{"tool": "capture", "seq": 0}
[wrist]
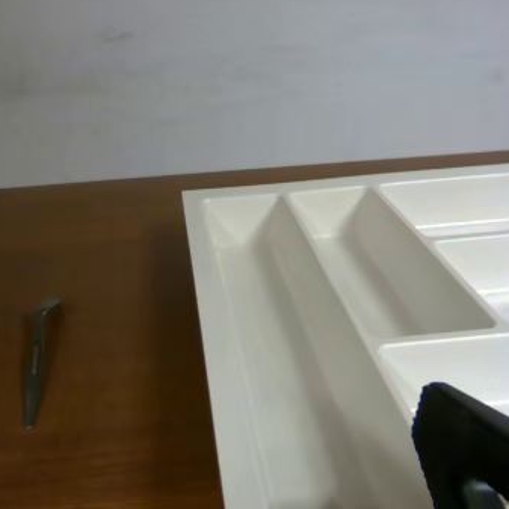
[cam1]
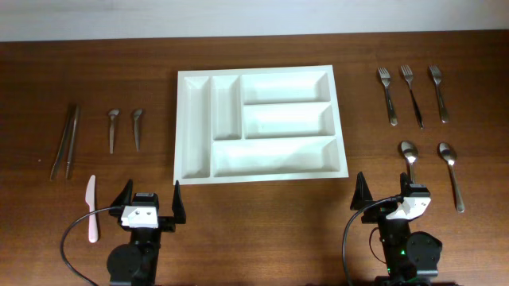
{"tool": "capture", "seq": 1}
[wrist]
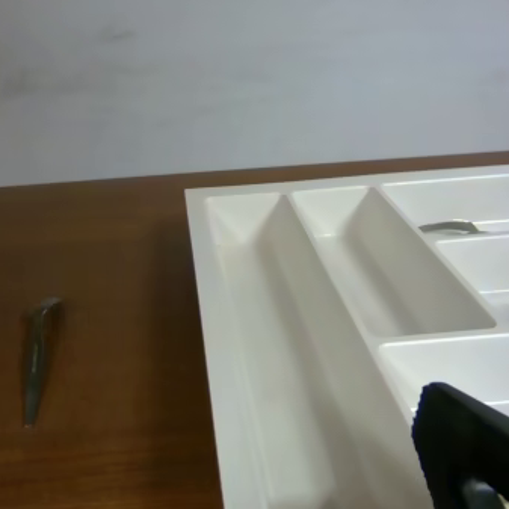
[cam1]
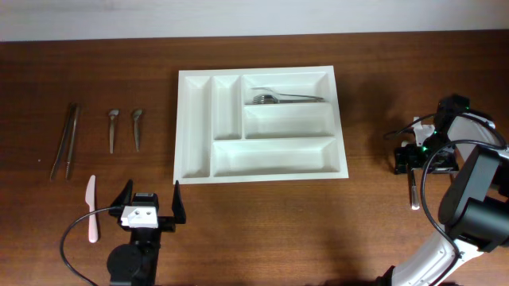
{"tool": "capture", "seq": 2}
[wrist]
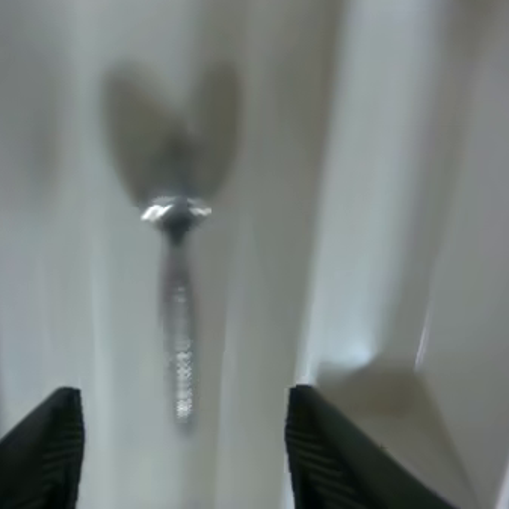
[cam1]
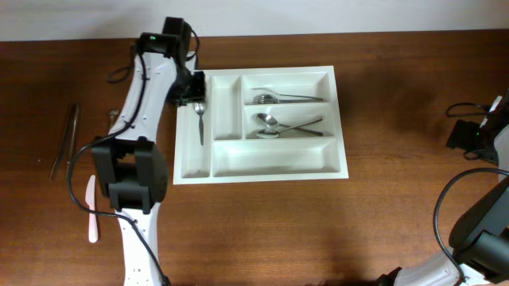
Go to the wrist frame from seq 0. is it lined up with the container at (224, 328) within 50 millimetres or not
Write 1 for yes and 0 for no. 0
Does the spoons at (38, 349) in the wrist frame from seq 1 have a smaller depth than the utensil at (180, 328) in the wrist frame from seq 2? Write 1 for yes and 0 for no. 0
